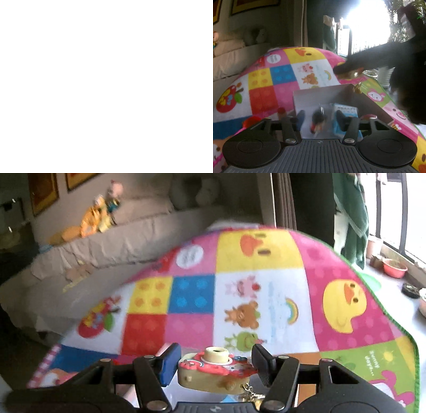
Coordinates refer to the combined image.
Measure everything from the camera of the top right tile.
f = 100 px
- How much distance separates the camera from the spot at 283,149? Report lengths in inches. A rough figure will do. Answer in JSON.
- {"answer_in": 2}
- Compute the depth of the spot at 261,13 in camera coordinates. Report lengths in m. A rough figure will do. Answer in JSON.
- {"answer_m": 0.82}
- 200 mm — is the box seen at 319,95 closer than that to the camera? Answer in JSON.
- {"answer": false}
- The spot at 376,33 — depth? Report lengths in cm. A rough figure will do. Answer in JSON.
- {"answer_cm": 179}
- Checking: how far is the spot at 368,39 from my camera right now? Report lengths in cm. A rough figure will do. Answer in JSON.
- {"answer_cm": 206}
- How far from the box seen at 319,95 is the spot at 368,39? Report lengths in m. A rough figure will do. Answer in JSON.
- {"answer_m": 2.46}
